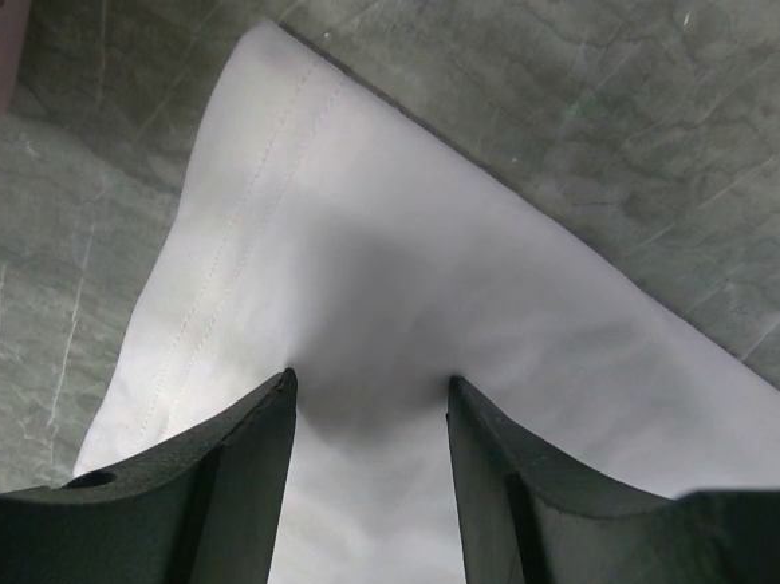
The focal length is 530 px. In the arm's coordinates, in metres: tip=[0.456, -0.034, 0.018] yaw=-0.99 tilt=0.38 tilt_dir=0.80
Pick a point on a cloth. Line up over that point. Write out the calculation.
Cloth: at (342, 251)
Where the gripper would land: (372, 381)
Error right in the image ≈ -0.007 m
Error up in the image ≈ 0.040 m
Image right, in the arm's axes = (cos(yaw), sin(yaw)) = (cos(-0.99), sin(-0.99)) = (0.549, -0.836)
Image up, in the arm's axes = (-sin(yaw), cos(yaw)) = (0.836, 0.549)
Move = error right × image right + error up × image up = -0.007 × (0.549, -0.836) + 0.040 × (0.836, 0.549) = (0.030, 0.028) m
Target = tip + move = (0.456, -0.034) + (0.030, 0.028) = (0.486, -0.006) m
Length of the move = √(0.030² + 0.028²) = 0.041 m
Lined up to begin with (within 0.02 m)? 0.041 ≥ 0.02, so no
